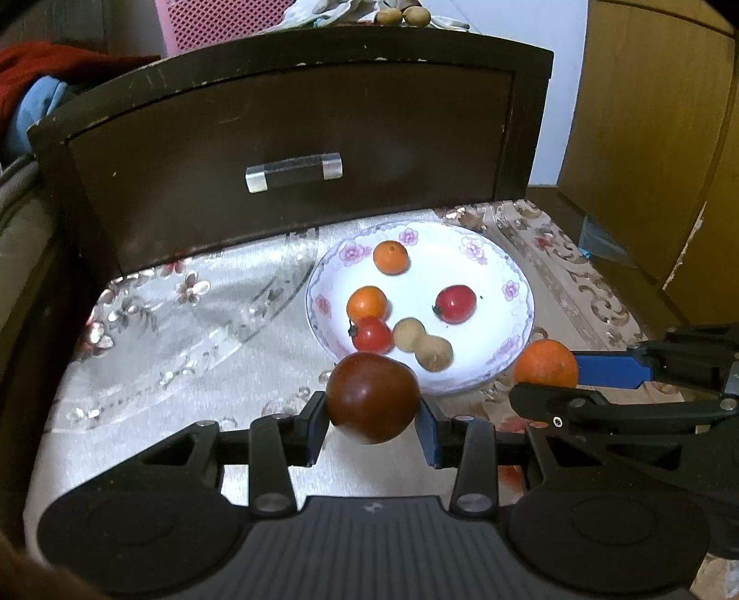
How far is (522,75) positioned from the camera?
10.23 inches

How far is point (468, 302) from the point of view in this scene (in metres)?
0.263

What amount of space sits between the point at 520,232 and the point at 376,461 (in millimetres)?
295

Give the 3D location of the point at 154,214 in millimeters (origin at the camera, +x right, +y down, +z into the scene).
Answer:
(-222, -107, 289)

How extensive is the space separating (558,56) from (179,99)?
2.756 feet

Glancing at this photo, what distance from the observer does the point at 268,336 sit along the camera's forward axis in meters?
0.282

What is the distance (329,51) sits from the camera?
0.221m

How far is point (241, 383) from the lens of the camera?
25.3 centimetres

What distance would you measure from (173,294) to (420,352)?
25.2 centimetres

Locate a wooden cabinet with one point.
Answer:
(647, 139)

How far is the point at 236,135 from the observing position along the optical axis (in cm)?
25.9

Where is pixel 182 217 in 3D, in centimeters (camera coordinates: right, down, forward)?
(-19.4, -10.4, 30.2)

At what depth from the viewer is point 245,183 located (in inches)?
11.72

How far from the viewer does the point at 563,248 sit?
0.344 m

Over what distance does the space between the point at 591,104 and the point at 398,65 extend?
0.711m

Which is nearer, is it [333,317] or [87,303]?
[333,317]

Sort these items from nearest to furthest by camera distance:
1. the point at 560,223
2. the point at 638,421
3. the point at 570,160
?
the point at 638,421, the point at 570,160, the point at 560,223

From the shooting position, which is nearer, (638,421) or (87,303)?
(638,421)

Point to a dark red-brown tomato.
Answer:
(372,397)
